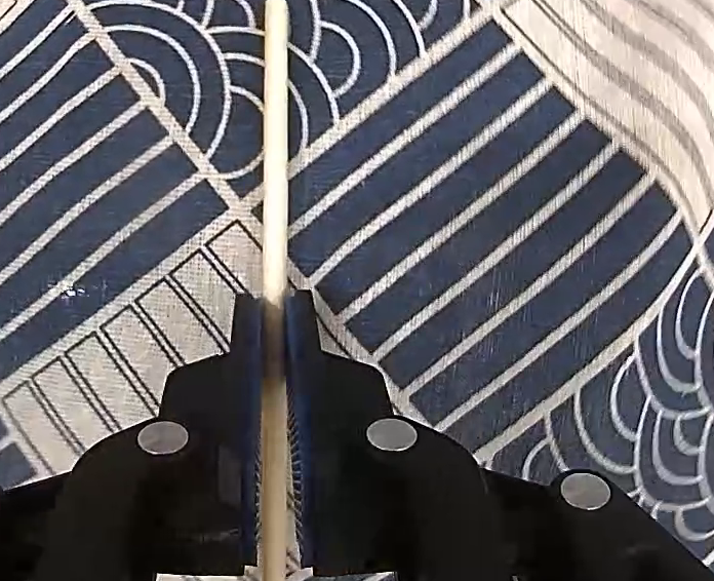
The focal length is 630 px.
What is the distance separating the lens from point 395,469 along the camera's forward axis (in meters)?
0.081

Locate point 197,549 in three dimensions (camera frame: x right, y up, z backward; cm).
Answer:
(-1.8, -3.3, -7.3)

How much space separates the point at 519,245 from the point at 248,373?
67 mm

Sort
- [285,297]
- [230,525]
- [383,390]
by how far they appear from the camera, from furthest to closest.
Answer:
[285,297] → [383,390] → [230,525]

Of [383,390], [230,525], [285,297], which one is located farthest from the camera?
[285,297]

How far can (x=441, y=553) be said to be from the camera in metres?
0.067

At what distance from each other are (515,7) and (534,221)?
0.164 ft

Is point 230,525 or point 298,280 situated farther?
point 298,280

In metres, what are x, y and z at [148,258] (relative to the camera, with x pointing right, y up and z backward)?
(-0.045, 0.006, -0.132)

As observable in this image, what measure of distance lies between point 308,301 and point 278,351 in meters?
0.012

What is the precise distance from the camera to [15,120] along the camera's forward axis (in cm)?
13.0

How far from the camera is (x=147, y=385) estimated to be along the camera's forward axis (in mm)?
133

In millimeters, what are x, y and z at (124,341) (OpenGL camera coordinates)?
(-50, -12, -133)

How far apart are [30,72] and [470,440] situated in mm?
133

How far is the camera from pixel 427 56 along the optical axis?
0.440 feet

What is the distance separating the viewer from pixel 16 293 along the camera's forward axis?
0.131 meters

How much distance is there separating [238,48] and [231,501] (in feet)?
0.324

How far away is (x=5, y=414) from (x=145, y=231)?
0.057 m

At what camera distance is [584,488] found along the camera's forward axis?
0.078m

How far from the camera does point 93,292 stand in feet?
0.433

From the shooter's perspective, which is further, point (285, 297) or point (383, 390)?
point (285, 297)

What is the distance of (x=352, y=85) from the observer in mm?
133

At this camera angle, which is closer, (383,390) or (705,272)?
(383,390)
